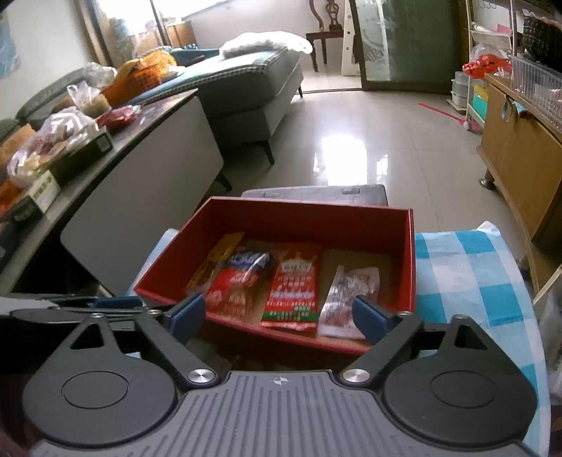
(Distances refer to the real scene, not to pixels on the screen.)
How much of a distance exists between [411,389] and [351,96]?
67.38 inches

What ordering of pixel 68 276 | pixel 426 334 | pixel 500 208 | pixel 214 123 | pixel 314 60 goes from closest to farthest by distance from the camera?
pixel 426 334
pixel 68 276
pixel 500 208
pixel 214 123
pixel 314 60

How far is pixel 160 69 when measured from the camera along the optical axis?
3.074 feet

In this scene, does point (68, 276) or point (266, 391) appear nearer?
point (266, 391)

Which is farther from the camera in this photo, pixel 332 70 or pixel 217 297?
pixel 332 70

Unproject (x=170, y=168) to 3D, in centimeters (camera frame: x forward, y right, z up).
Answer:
(61.1, -28.2, 18.2)

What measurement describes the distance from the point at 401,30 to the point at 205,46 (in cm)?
229.7

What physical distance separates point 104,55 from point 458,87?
104.85 inches

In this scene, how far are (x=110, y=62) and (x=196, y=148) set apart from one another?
1.967 m

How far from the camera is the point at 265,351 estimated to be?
8.65 inches

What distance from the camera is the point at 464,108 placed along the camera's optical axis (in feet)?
3.463

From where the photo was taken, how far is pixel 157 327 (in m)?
0.077

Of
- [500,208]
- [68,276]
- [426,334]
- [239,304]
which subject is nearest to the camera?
[426,334]

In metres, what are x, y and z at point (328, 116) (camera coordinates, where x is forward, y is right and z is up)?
(1.248, 0.245, 0.639)

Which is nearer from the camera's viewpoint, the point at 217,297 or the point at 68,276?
the point at 217,297

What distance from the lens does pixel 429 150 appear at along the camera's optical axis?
0.879 m

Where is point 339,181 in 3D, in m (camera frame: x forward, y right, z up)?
(0.853, 0.197, 0.196)

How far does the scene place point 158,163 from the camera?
0.564m

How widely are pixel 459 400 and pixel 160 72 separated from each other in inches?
53.18

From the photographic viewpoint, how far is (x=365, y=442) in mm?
36

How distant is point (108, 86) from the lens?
85.9 cm

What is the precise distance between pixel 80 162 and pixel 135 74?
71.7 centimetres

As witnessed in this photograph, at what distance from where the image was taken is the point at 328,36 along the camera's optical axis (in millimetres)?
1827
